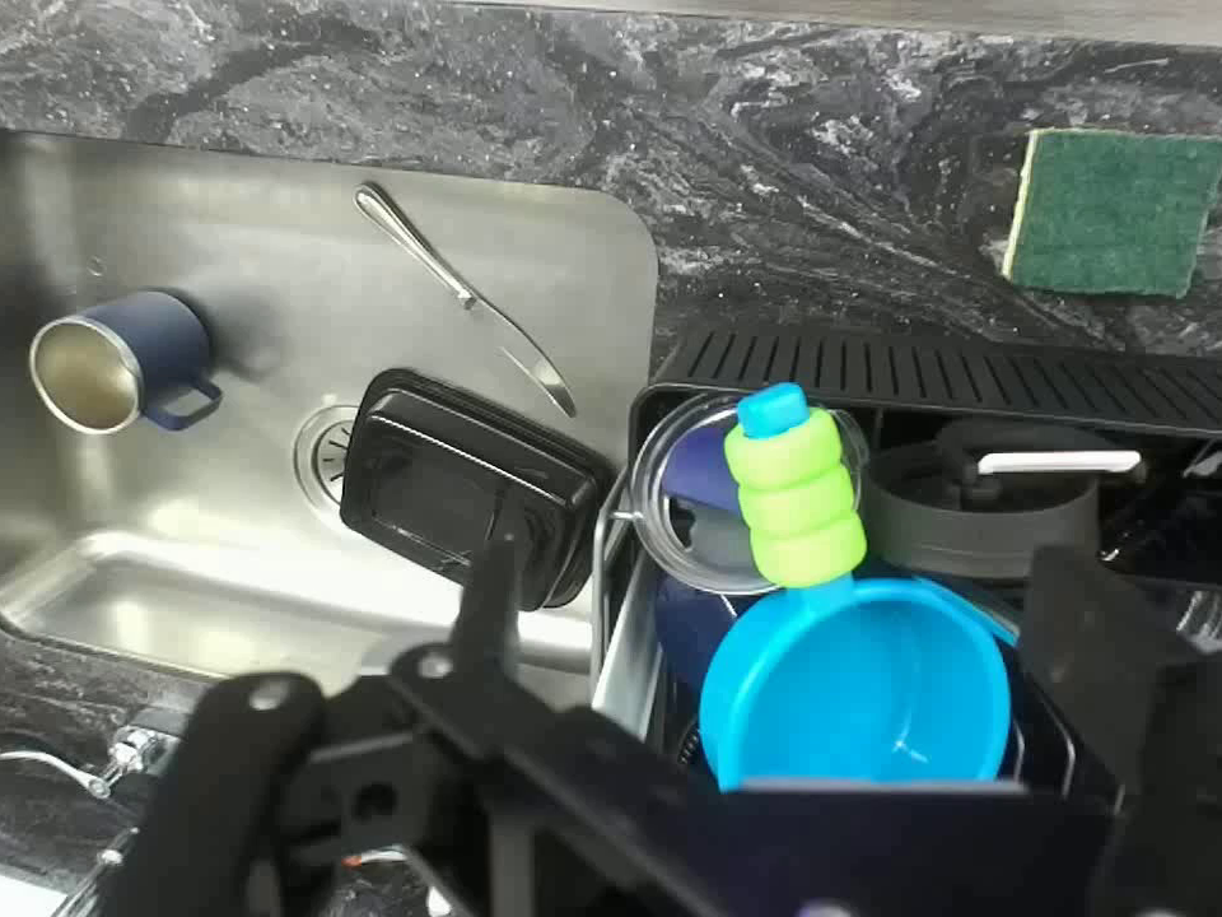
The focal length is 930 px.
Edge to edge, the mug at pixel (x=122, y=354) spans 8.3 cm.
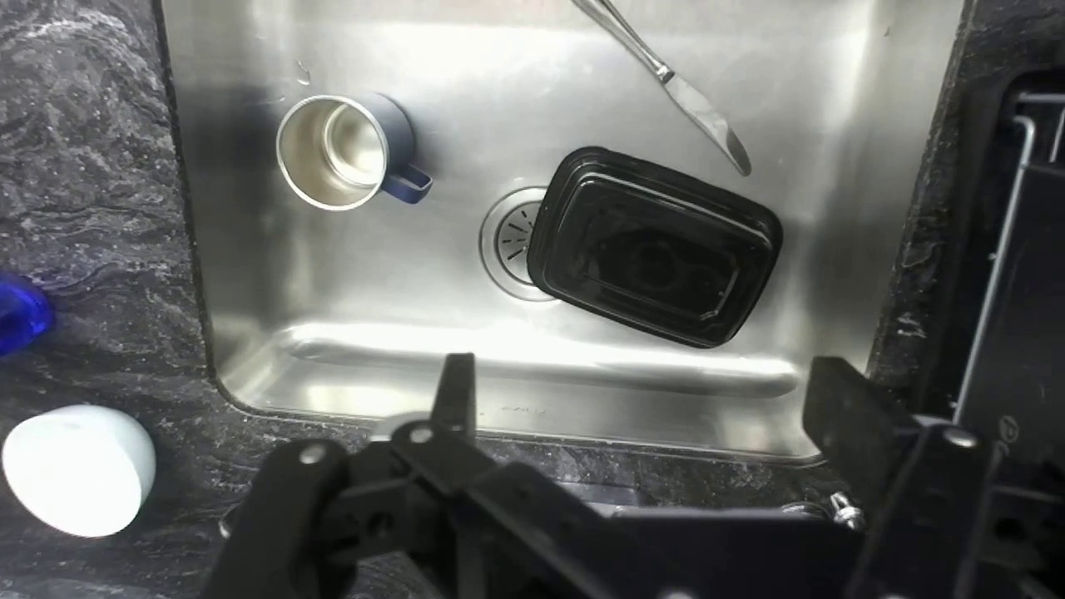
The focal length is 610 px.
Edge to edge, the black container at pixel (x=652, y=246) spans 14.4 cm.
